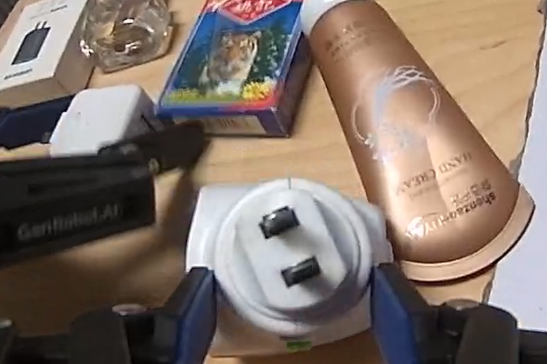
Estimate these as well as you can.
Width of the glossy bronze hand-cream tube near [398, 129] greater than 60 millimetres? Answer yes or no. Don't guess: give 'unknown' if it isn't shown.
No
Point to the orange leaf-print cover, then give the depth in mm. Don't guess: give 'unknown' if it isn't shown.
unknown
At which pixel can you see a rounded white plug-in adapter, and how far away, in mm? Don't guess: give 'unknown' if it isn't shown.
[285, 257], 132 millimetres
